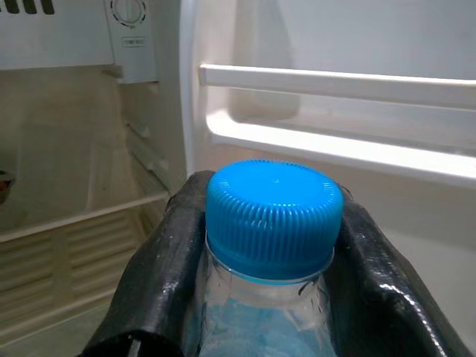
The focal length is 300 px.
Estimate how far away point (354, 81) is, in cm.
16.5
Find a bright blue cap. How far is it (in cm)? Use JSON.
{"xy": [273, 213], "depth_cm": 5.7}
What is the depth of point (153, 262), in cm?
5.8
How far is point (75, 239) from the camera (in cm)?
61.6
